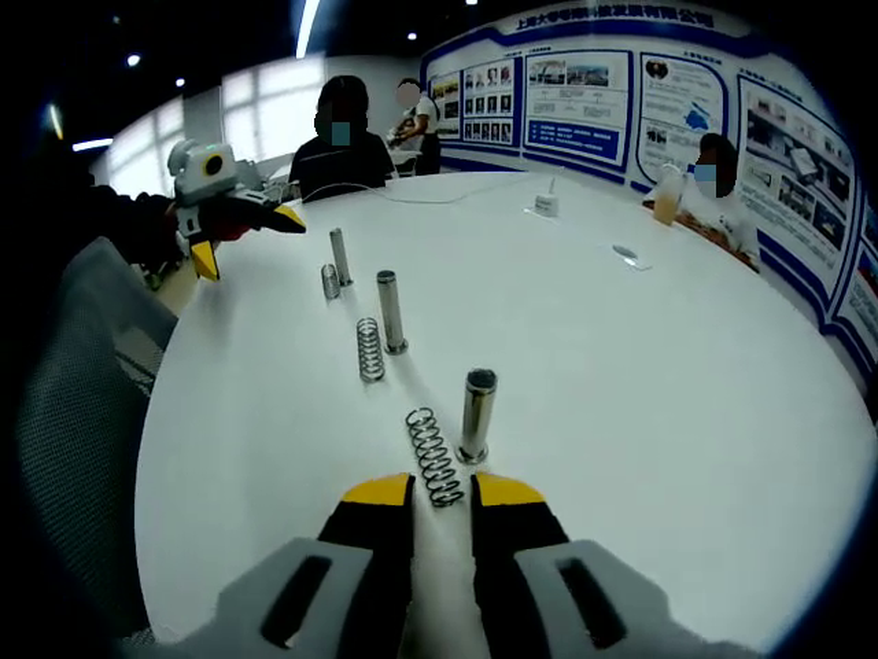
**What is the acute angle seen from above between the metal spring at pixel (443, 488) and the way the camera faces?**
17°.

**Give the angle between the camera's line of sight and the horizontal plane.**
39°.

